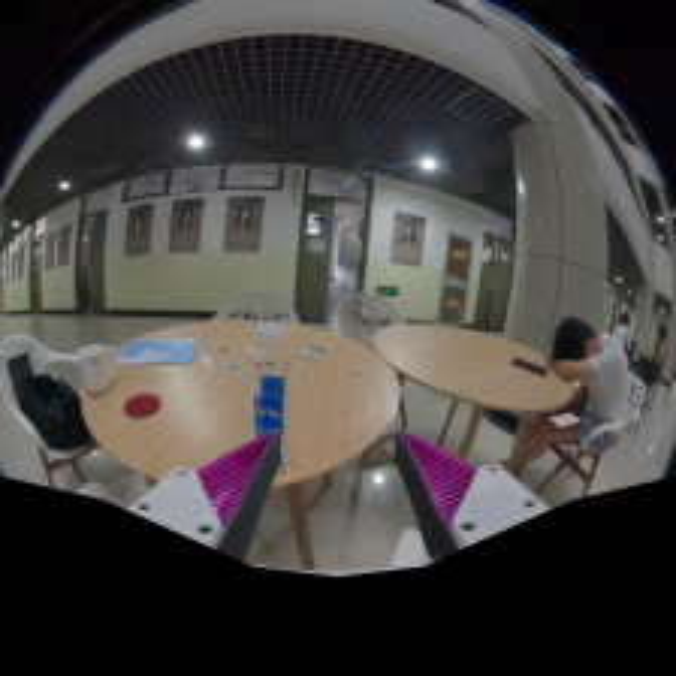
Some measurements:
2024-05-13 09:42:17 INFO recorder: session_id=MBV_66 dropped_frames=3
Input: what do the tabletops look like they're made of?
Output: They look like light-colored wood, or a wood-look laminate.
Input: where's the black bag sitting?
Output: It's on the white chair at the left.
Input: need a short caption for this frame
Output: A gripper faces a pair of round tables in an indoor hallway, with someone leaning forward in a chair on the right.
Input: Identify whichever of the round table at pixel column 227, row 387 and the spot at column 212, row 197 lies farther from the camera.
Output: spot at column 212, row 197
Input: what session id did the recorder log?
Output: MBV_66
